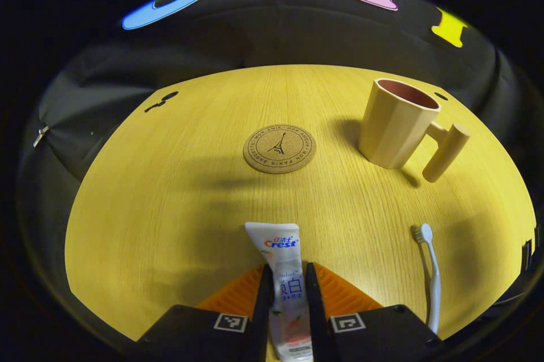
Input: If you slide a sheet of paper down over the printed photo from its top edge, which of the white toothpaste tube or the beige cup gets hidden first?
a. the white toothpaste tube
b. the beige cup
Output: b
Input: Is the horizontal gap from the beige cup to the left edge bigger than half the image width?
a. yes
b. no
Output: a
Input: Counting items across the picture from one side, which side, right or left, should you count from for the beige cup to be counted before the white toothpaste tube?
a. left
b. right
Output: b
